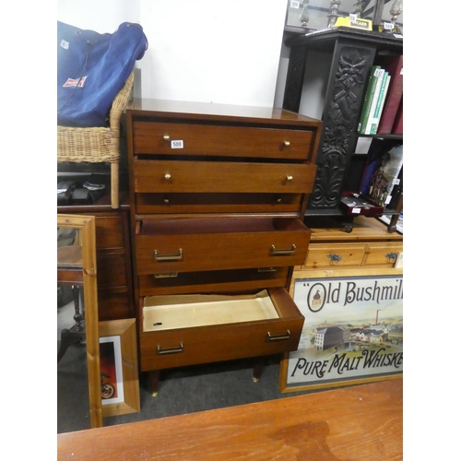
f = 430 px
Q1. For this image, is the book at pixel column 392, row 92 less than 4 metres away from the camera? (yes/no)
A1. Yes

Q2. Estimate depth: the bookshelf at pixel column 340, row 113. Measure in m.
A2. 1.76 metres

Q3. I need the actual distance from the bookshelf at pixel column 340, row 113 to the framed mirror at pixel column 77, row 325, not the on-screen one. Measure in m.
A3. 1.36 metres

